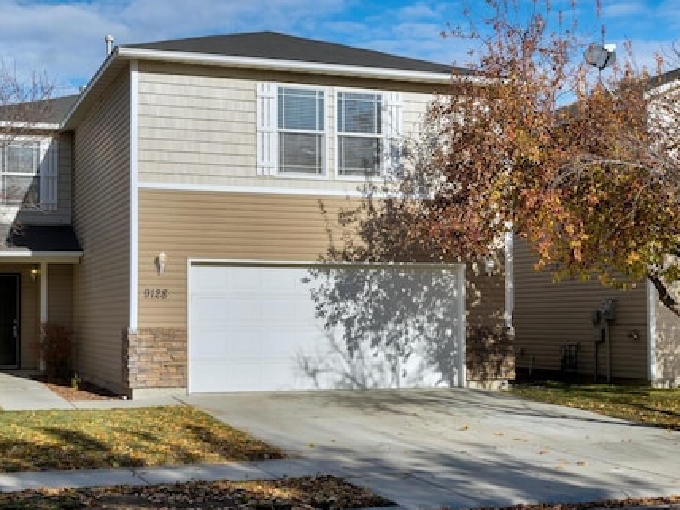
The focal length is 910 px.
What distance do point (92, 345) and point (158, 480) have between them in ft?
30.2

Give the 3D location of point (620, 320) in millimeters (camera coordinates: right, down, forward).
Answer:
(5629, 1313, 18731)

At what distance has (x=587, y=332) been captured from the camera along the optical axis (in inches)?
781

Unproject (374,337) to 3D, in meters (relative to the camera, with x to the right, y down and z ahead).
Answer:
(0.60, 1.47, 16.23)

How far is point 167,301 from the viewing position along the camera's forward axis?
579 inches

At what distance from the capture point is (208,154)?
15119 millimetres

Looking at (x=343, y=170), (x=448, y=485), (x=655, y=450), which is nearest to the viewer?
(x=448, y=485)

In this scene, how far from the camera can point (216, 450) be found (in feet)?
33.6

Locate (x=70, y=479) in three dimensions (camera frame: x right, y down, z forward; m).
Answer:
(-2.60, 2.17, 8.62)

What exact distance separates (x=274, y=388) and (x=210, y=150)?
417 cm

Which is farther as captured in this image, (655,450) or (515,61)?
(515,61)

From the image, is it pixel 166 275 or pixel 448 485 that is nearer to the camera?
pixel 448 485

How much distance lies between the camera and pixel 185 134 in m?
15.0

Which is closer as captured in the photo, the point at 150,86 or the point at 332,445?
the point at 332,445

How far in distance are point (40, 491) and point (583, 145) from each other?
9.04m

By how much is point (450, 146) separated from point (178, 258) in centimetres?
490

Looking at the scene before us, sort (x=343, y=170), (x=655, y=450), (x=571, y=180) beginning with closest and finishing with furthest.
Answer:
(x=655, y=450) → (x=571, y=180) → (x=343, y=170)

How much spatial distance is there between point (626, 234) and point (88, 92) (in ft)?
32.1

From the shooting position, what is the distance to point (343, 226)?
52.4 feet

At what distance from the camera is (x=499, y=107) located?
544 inches

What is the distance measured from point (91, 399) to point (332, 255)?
4.77m

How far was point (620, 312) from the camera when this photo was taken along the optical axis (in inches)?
738

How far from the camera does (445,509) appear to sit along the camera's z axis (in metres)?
7.76
